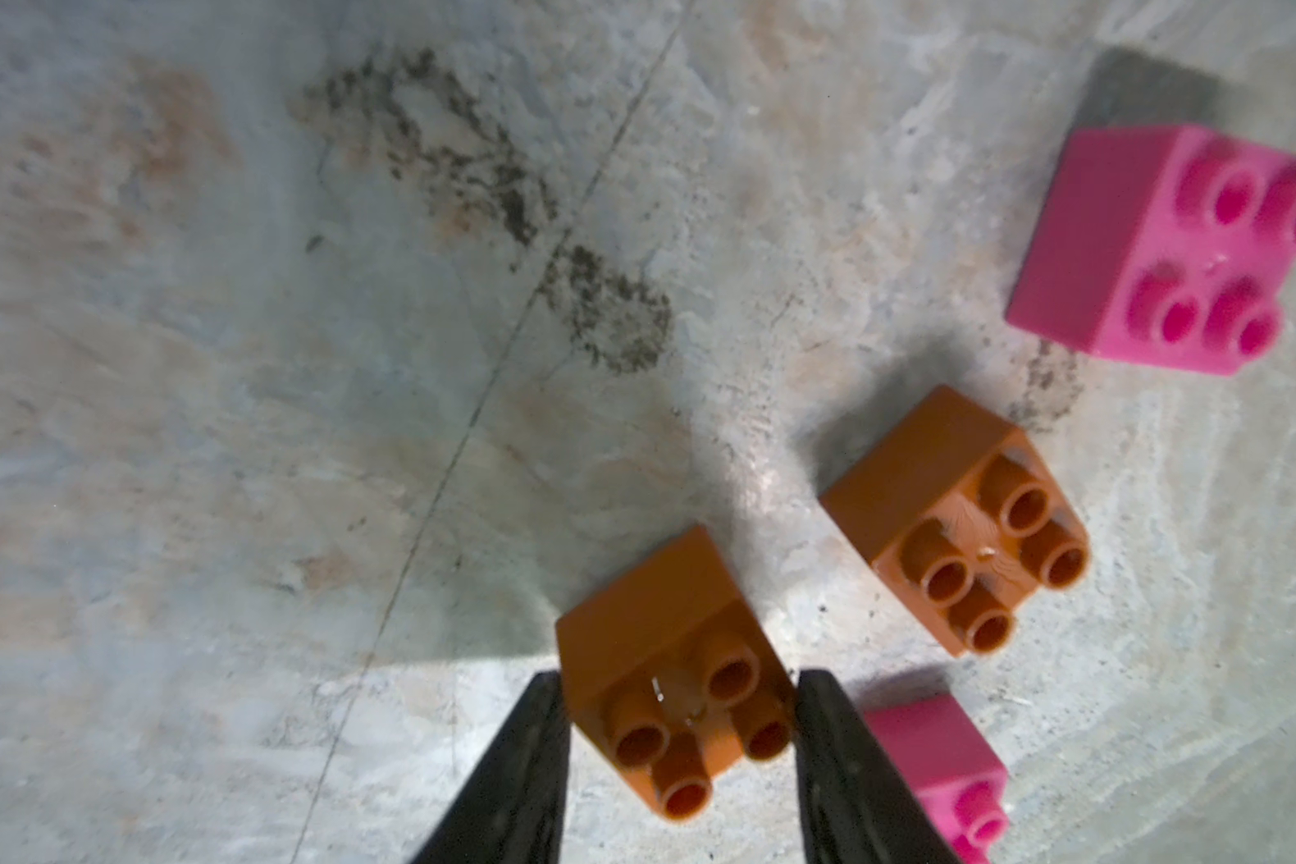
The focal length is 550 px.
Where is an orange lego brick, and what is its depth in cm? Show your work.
Location: (952, 512)
Opposite edges: (888, 587), (1038, 456)
Span in the image = sqrt((1038 - 888)^2 + (587 - 456)^2) = 199 px
Physical span ≈ 3.2 cm
Distance = focal length * physical span / span in the image = 550 * 3.2 / 199 = 8.8 cm
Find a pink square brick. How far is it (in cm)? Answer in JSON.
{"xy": [1182, 215], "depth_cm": 7.9}
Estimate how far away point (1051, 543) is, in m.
0.09
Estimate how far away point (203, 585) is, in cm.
8.8
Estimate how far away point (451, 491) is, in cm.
9.2
